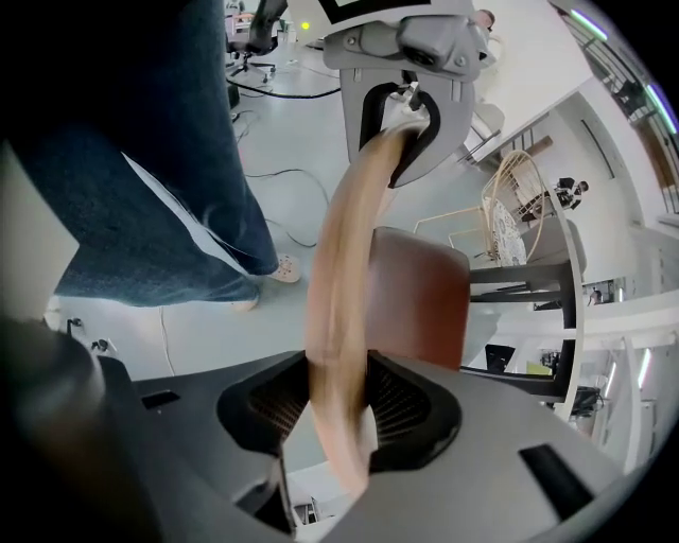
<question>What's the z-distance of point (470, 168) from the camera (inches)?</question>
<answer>Close to 59.0 inches.</answer>
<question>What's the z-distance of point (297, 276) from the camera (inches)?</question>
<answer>Close to 29.7 inches.</answer>
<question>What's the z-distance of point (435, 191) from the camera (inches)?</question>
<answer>Close to 43.9 inches.</answer>
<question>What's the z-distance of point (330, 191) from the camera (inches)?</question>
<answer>Close to 33.3 inches.</answer>
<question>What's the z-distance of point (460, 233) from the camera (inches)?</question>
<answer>Close to 43.6 inches.</answer>
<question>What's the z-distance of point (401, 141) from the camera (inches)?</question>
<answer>Close to 4.0 inches.</answer>
